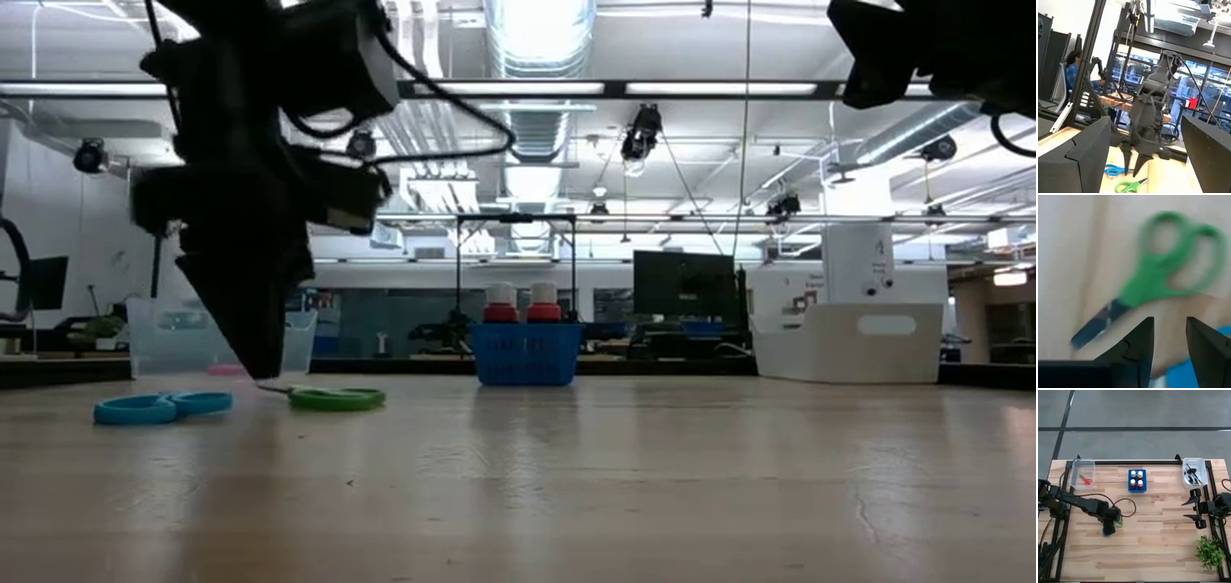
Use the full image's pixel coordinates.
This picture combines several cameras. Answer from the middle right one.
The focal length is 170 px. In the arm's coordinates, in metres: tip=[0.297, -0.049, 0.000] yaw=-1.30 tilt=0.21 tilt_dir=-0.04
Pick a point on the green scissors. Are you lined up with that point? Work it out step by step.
Green scissors: at (1159, 283)
Spot straight below the gripper: (1168, 315)
Error right in the image ≈ -0.006 m
Error up in the image ≈ 0.023 m
Image right, in the arm's axes = (cos(yaw), sin(yaw)) = (cos(-1.30), sin(-1.30)) = (0.267, -0.964)
Image up, in the arm's axes = (-sin(yaw), cos(yaw)) = (0.964, 0.267)
Move = error right · image right + error up · image up = -0.006 · (0.267, -0.964) + 0.023 · (0.964, 0.267) = (0.021, 0.012) m
Target = tip + move = (0.297, -0.049) + (0.021, 0.012) = (0.318, -0.037) m
Distance to move = √(0.021² + 0.012²) = 0.024 m
Lined up (within 0.02 m)? 0.024 ≥ 0.02, so no
